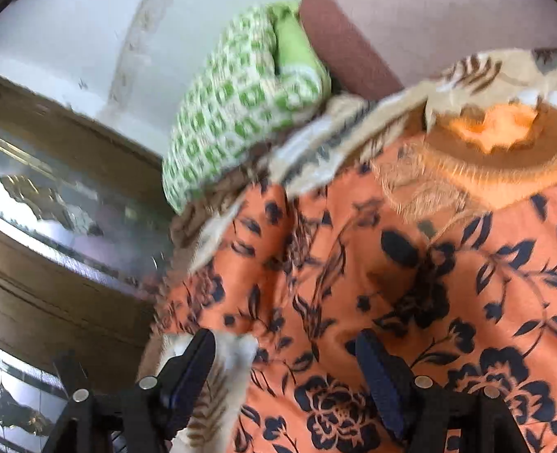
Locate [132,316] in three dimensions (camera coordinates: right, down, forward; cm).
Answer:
(-55.2, 31.7, 79.2)

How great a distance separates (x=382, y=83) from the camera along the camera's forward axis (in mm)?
343

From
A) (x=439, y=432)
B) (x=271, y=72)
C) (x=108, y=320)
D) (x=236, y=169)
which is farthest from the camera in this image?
(x=108, y=320)

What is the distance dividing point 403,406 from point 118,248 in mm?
1012

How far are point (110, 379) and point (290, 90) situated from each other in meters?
1.035

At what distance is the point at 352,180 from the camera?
0.234m

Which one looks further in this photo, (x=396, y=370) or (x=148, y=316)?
(x=148, y=316)

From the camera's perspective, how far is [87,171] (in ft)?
2.584

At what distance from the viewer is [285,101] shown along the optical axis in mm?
343

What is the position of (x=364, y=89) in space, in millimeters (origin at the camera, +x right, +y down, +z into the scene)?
(143, -240, 372)

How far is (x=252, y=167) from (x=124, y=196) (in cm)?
71.7

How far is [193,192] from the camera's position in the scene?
1.790 ft

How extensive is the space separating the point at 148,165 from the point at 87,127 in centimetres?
35.6

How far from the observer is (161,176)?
0.996 m

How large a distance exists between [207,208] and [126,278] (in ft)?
1.868

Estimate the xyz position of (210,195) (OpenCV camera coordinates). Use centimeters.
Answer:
(-14.3, -6.7, 52.3)

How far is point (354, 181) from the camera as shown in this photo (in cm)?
23.3

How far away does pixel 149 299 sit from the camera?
0.854m

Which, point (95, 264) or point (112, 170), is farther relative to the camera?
point (112, 170)

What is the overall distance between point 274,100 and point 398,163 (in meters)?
0.227

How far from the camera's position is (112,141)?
2.843 feet

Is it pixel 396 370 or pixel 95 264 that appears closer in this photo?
pixel 396 370

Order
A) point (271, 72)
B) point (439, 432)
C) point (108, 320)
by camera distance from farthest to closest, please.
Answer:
point (108, 320) → point (271, 72) → point (439, 432)
